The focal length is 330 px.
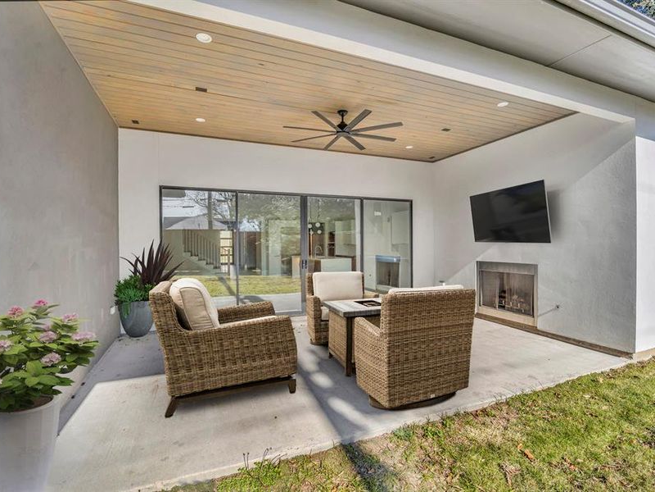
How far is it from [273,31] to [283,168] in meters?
3.47

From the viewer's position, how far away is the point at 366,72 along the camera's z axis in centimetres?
315

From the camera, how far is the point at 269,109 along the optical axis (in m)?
4.06

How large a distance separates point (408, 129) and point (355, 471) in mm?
4293

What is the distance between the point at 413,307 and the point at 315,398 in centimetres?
114

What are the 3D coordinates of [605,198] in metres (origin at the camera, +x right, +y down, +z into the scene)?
(3.31, -0.56, 3.83)

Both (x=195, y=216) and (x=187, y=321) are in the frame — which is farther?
(x=195, y=216)

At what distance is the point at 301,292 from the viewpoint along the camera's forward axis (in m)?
5.78

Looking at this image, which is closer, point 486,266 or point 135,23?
point 135,23

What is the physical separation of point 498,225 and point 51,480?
217 inches

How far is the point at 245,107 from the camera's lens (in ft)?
13.1

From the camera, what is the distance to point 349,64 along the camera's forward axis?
300cm

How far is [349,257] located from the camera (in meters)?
6.18

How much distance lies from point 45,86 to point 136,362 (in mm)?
2648

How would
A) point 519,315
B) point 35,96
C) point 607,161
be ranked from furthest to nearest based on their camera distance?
point 519,315, point 607,161, point 35,96

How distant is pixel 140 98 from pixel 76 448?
3.44 meters

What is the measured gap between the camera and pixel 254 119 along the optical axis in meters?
4.39

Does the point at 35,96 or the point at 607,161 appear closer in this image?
the point at 35,96

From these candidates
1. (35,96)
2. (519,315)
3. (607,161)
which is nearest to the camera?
(35,96)

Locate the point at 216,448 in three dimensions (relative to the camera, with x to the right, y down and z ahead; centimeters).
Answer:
(-69, 126, 205)

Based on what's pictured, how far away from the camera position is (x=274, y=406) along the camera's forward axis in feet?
8.40

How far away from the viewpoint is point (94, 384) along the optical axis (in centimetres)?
298

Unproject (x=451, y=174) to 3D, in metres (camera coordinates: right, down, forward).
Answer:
(2.38, -1.37, 6.22)
